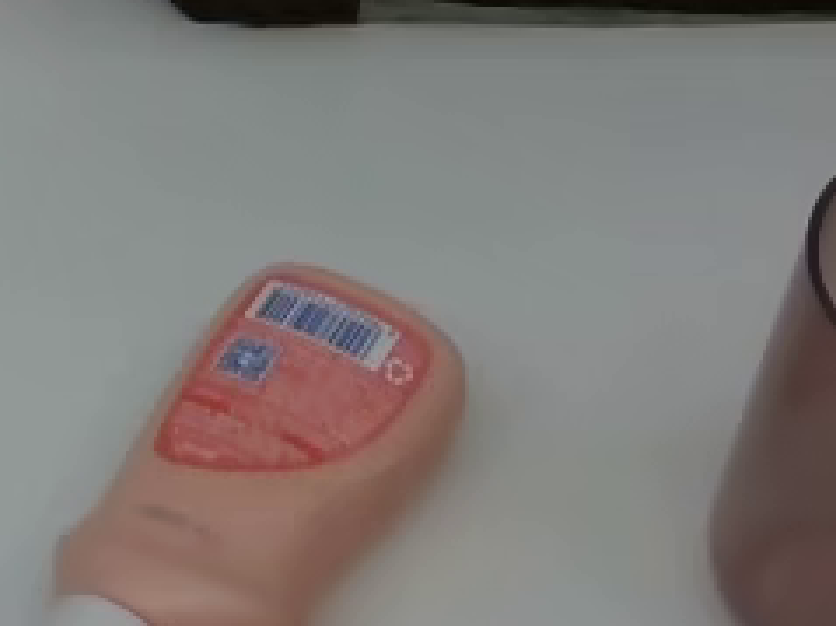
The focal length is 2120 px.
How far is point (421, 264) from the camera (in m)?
0.49
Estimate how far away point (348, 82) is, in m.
0.53
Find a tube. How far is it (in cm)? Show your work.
Pixel: (253, 484)
Endpoints: (126, 459), (326, 594)
Size in the image = sqrt((326 - 126)**2 + (594 - 459)**2) = 241 px
Actual size ~ 4.8 cm
Distance = focal length * actual size / size in the image = 2120 * 4.8 / 241 = 42.2 cm
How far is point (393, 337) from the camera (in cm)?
43.6
